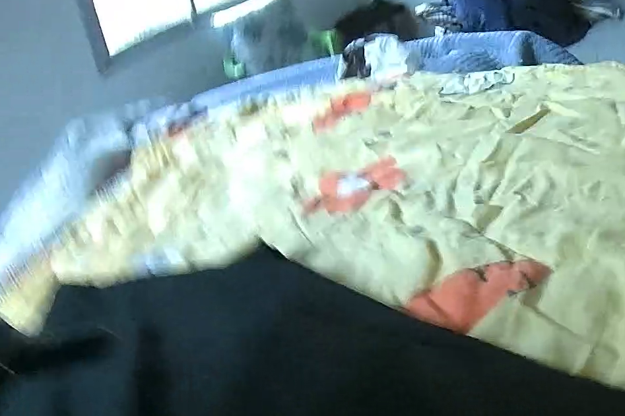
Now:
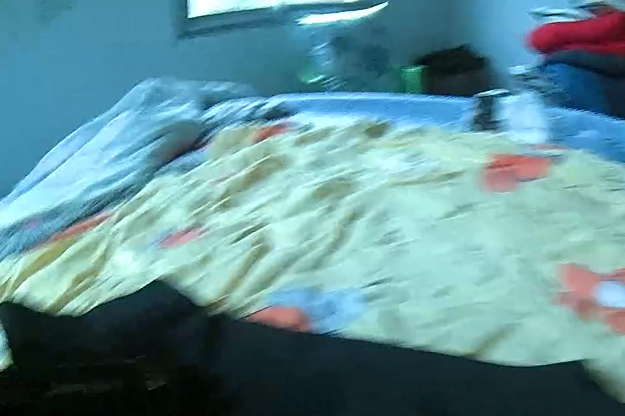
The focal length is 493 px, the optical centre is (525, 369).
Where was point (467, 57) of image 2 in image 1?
[384, 8]
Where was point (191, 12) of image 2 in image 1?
[109, 45]
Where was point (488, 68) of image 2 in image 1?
[405, 13]
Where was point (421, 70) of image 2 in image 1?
[332, 34]
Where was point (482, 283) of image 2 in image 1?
[264, 208]
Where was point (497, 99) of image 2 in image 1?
[365, 46]
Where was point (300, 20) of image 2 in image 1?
[212, 22]
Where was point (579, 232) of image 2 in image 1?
[361, 144]
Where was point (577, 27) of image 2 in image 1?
out of view
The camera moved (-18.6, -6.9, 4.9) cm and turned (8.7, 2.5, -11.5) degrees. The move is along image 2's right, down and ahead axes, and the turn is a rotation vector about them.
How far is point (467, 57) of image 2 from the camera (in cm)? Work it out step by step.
Same point in image 1: (384, 8)
Lens distortion: too large to triangulate
Estimated depth ≈ 230.4 cm
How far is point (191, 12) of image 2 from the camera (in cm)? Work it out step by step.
Same point in image 1: (109, 45)
Lens distortion: too large to triangulate
Estimated depth ≈ 124.6 cm
